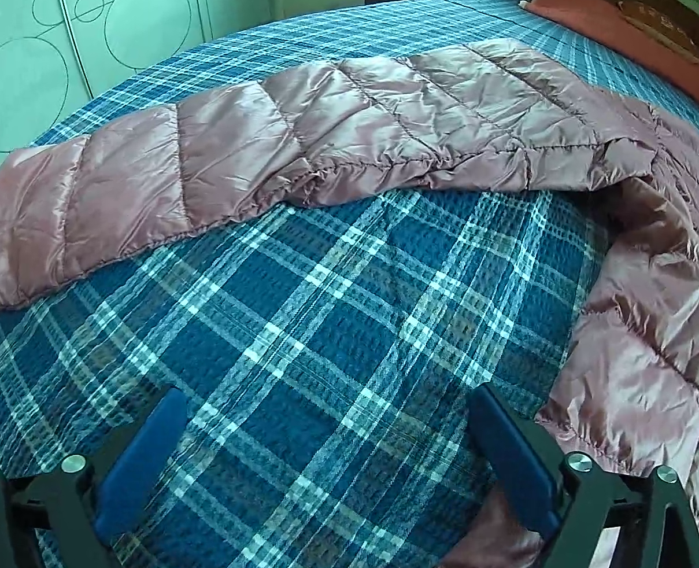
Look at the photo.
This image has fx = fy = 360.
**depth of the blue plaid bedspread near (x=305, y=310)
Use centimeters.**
Its depth is about 12.4 centimeters.

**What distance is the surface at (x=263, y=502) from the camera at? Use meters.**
The surface at (x=263, y=502) sits about 0.085 meters away.

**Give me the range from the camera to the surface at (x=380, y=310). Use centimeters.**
It's 12.5 centimeters away.

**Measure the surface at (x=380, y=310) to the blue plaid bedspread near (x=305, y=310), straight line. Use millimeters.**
Around 26 millimeters.

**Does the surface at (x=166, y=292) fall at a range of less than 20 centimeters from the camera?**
Yes.

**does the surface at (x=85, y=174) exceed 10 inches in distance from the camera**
No.

